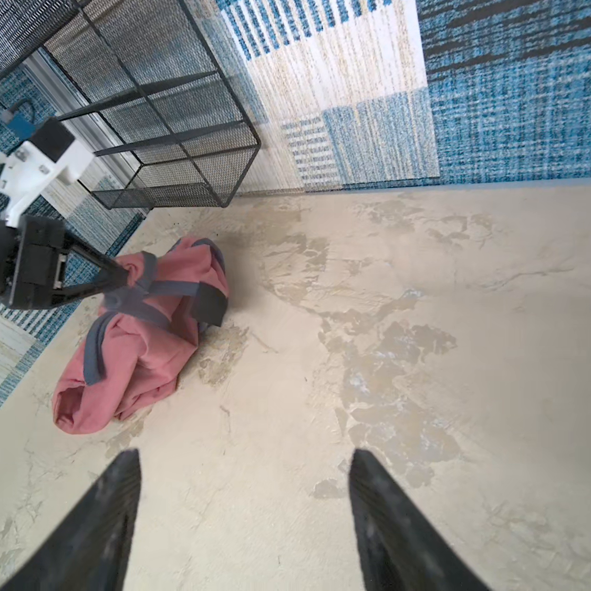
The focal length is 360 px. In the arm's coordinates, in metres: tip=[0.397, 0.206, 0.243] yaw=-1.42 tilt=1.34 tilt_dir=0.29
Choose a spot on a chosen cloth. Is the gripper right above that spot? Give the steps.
Chosen cloth: pixel (138, 353)
Going straight down, the gripper lands: below the picture
Gap right in the picture ≈ -0.209 m
Gap up in the picture ≈ 0.199 m
Picture right, in the arm's axes = (cos(yaw), sin(yaw)) = (cos(-1.42), sin(-1.42)) = (0.150, -0.989)
Picture up, in the arm's axes = (-sin(yaw), cos(yaw)) = (0.989, 0.150)
Move = gap right × picture right + gap up × picture up = -0.209 × (0.150, -0.989) + 0.199 × (0.989, 0.150) = (0.165, 0.237) m
Goal = tip + move = (0.397, 0.206) + (0.165, 0.237) = (0.562, 0.443) m
Distance to move = √(0.165² + 0.237²) = 0.289 m
Lined up (within 0.02 m)? 0.289 ≥ 0.02, so no
